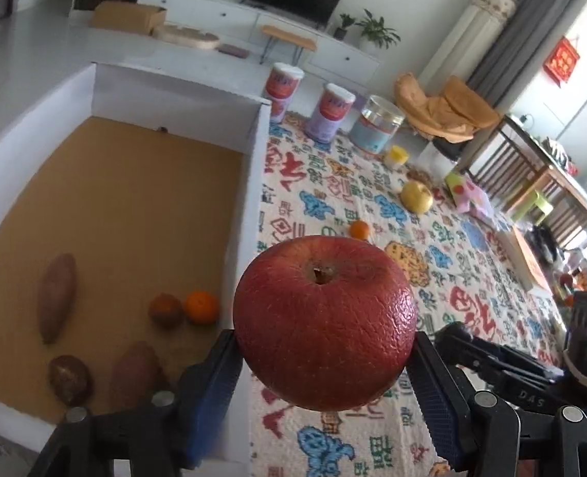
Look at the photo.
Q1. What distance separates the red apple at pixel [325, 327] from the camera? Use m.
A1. 0.081 m

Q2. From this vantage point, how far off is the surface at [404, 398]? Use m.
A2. 0.322 m

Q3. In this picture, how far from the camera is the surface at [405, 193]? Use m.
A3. 0.599 m

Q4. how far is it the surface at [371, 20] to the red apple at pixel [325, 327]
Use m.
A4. 3.036 m

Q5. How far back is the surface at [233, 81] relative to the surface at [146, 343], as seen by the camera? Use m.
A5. 1.672 m

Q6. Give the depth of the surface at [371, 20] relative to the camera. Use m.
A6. 2.287 m

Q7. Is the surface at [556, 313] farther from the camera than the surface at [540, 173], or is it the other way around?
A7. The surface at [540, 173]

